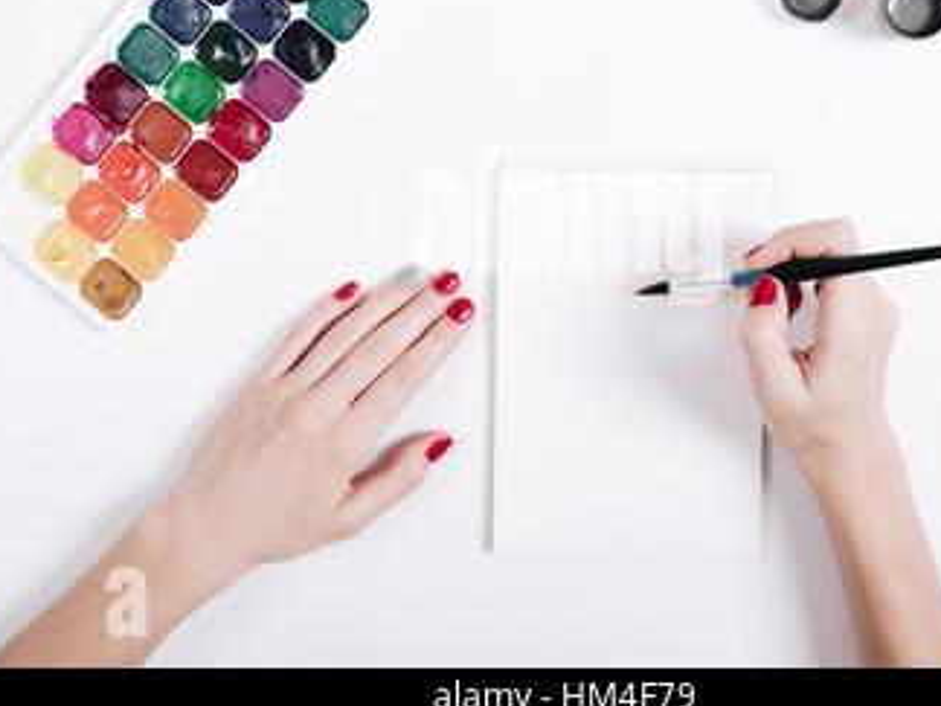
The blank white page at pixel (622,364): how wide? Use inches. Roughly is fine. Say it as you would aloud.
five inches
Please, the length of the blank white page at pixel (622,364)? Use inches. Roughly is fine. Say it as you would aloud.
eight inches
